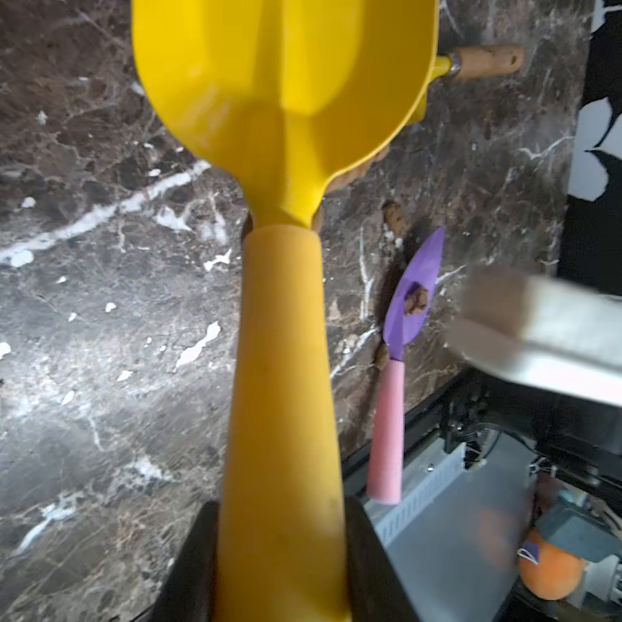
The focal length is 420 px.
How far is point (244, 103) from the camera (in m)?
0.099
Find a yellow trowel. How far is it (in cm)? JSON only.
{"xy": [285, 48], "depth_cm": 9.7}
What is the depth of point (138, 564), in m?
0.228
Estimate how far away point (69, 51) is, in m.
0.163
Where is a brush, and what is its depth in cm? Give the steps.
Location: (582, 343)
Opposite edges: (575, 397), (600, 294)
Apparent size = sqrt((600 - 575)^2 + (397 - 294)^2) = 106 px
Actual size ≈ 2.8 cm
Distance from the camera = focal length * actual size / apparent size = 420 * 2.8 / 106 = 11.1 cm
